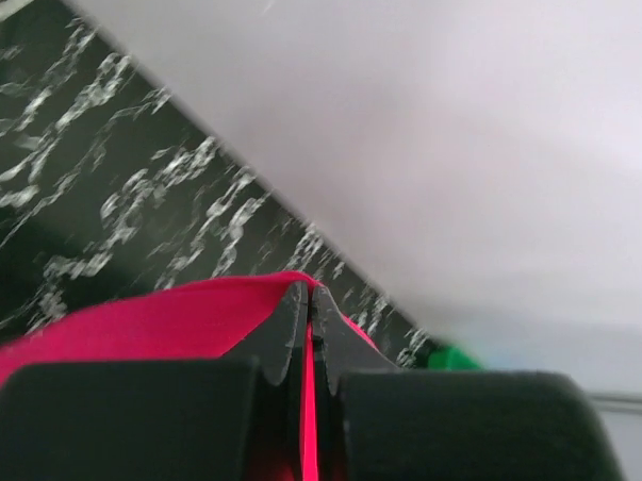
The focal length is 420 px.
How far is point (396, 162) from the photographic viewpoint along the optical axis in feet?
1.815

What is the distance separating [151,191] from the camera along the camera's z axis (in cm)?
56.1

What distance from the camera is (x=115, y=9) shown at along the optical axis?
1.695 feet

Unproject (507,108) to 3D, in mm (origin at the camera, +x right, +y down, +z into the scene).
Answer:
(196, -139, 435)

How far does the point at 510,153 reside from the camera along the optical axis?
0.479 m

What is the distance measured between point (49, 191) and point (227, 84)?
0.254 metres

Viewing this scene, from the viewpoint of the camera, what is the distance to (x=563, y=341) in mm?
756

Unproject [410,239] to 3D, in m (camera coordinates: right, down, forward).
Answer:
(0.145, -0.001, 0.677)

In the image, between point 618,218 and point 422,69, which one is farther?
point 618,218

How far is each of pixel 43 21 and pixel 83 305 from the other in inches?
13.98

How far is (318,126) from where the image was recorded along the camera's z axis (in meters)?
0.550

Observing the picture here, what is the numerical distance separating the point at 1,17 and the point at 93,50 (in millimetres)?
96

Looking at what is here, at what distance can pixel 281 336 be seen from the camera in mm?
93

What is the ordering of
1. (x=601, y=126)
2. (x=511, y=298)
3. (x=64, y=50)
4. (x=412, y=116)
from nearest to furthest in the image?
(x=601, y=126)
(x=412, y=116)
(x=64, y=50)
(x=511, y=298)

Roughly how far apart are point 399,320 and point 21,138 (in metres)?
0.715

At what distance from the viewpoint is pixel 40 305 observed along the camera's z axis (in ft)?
1.475

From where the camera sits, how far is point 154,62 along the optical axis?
1.856 ft

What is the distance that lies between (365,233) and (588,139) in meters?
0.356

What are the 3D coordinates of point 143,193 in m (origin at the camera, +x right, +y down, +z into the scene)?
(-0.238, -0.063, 0.552)

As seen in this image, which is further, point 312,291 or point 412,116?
point 412,116

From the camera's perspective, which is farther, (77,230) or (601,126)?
(77,230)

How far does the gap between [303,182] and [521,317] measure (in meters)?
0.459

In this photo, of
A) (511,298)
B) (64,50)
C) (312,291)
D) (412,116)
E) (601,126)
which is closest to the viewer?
(312,291)
